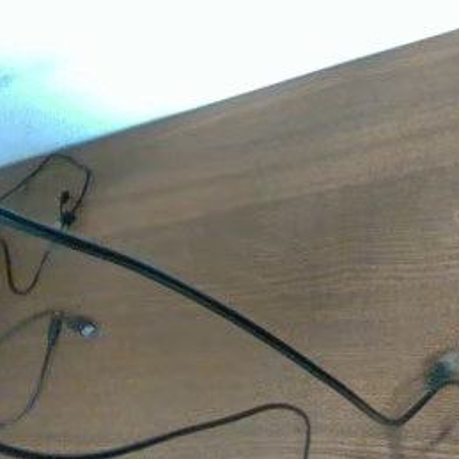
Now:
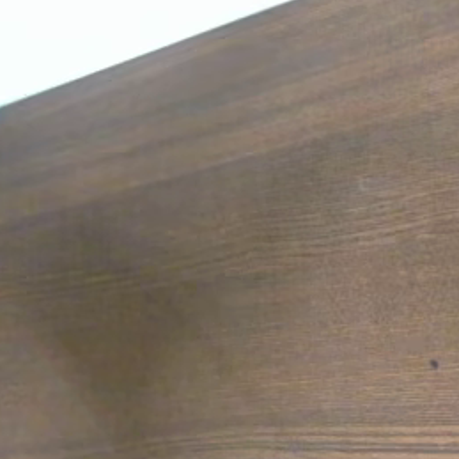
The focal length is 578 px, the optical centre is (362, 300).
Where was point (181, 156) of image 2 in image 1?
[288, 181]
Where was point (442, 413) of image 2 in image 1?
out of view
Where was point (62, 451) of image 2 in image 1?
[155, 442]
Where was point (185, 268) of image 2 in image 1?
[283, 283]
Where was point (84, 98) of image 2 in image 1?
[203, 125]
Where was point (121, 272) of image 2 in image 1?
[224, 282]
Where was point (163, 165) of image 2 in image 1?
[271, 188]
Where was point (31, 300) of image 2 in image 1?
[139, 302]
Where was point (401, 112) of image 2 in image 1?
out of view
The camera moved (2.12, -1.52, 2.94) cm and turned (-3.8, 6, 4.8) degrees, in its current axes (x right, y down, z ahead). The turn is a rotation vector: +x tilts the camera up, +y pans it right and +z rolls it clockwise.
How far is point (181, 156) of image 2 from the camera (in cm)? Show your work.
In image 1: (288, 181)
Lens distortion: small
Corrected for the turn = (288, 181) rotated by (3.8, -6, -4.8) degrees = (212, 147)
Shift in x = 212 - 181 = 31 px
Pixels from centre = 212 - 362 = -150 px
Depth = (focal length * move right - pixels from centre * move ahead) / shift = (578 * 2.12 - (-150) * 2.94) / 31 = (1225.36 - (-441)) / 31 = 1666.36 / 31 = 53.8 cm
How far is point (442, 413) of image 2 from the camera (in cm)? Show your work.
In image 1: out of view, so can't triangulate
Depth by eye: about 39.0 cm
